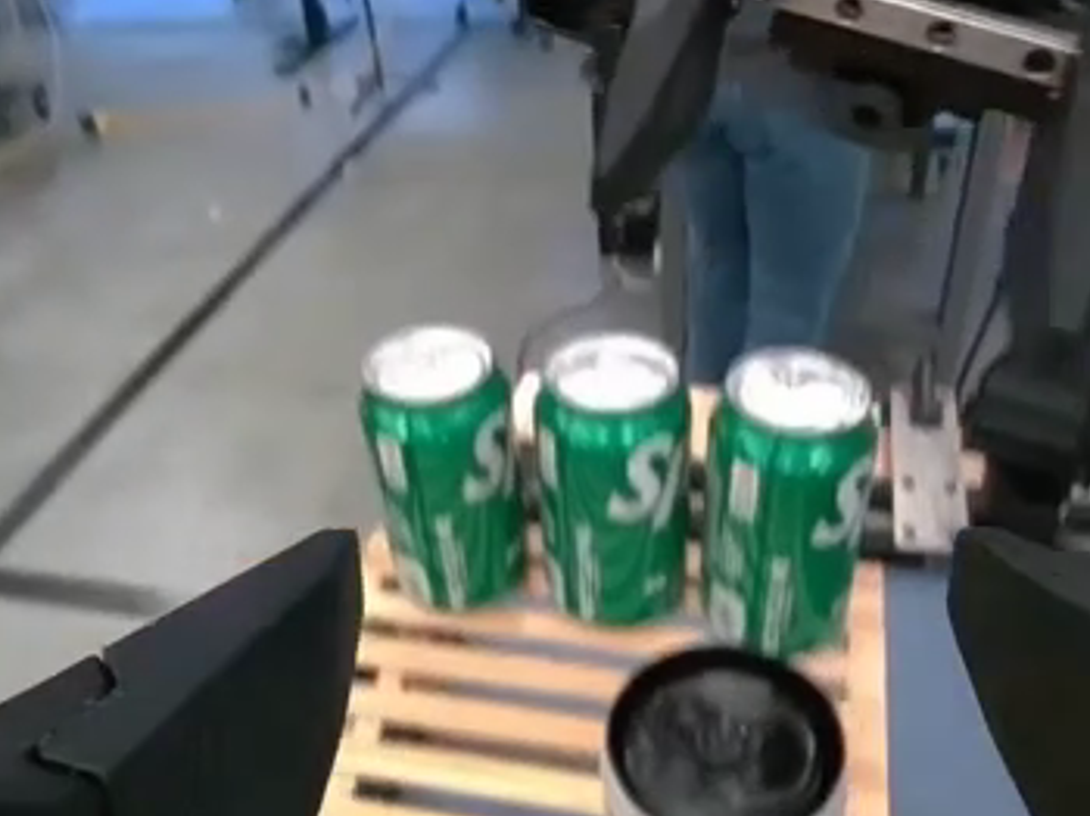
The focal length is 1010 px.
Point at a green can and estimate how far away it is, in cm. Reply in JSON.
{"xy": [434, 378], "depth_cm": 42.1}
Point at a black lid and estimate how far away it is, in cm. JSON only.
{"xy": [724, 721], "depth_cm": 23.4}
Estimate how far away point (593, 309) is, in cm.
247.5
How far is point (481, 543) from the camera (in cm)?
44.4
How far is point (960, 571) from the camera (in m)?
0.10
